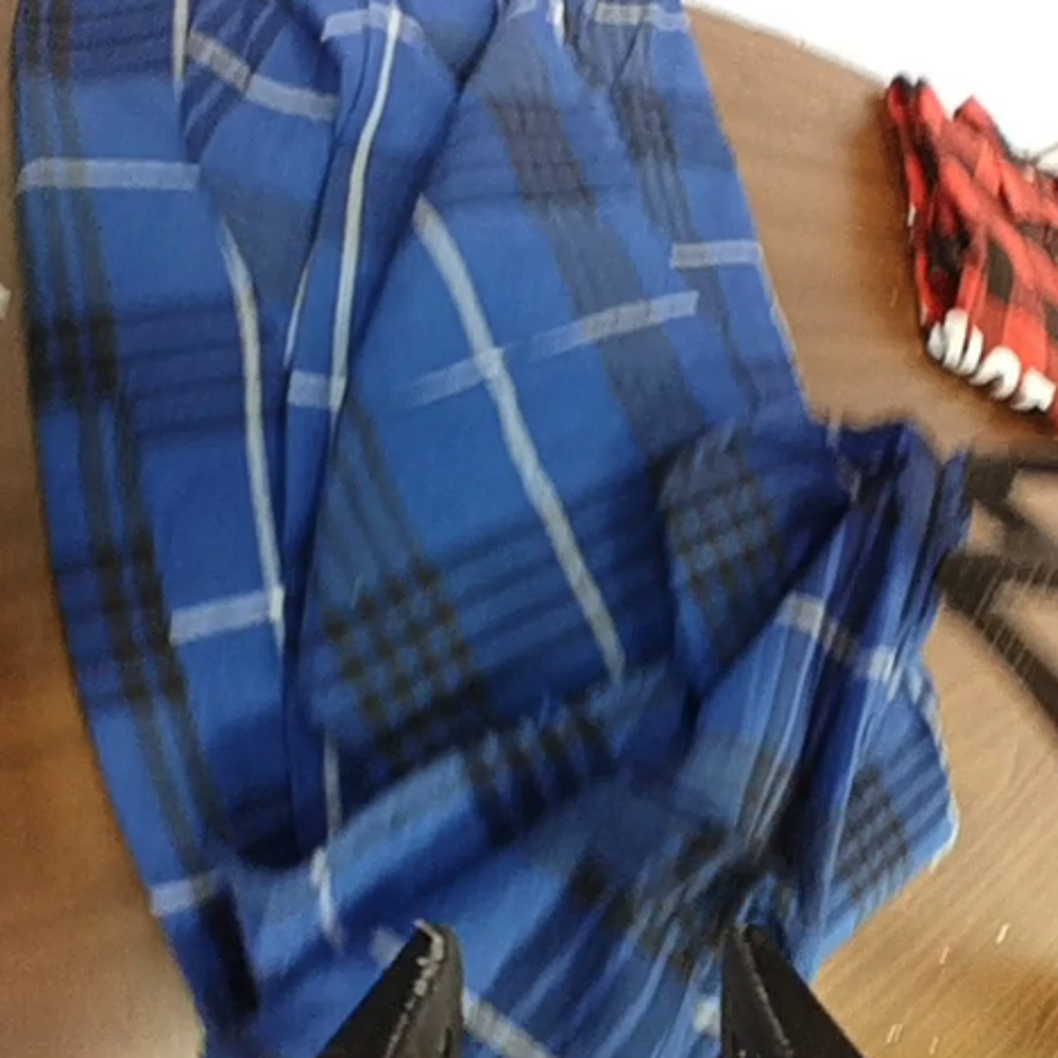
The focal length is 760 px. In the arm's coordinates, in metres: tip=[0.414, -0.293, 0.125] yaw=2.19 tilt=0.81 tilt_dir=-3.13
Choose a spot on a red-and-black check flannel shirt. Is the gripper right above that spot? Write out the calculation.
Red-and-black check flannel shirt: pixel (1025, 306)
Where the gripper would land: (405, 863)
Gap right in the picture ≈ 0.322 m
Gap up in the picture ≈ 0.251 m
Picture right, in the arm's axes = (cos(yaw), sin(yaw)) = (cos(2.19), sin(2.19)) = (-0.580, 0.814)
Picture up, in the arm's axes = (-sin(yaw), cos(yaw)) = (-0.814, -0.580)
Move = gap right × picture right + gap up × picture up = 0.322 × (-0.580, 0.814) + 0.251 × (-0.814, -0.580) = (-0.391, 0.117) m
New position = tip + move = (0.414, -0.293) + (-0.391, 0.117) = (0.023, -0.176) m
Distance to move = √((-0.391)² + 0.117²) = 0.408 m
Lined up (within 0.02 m)? 0.408 ≥ 0.02, so no
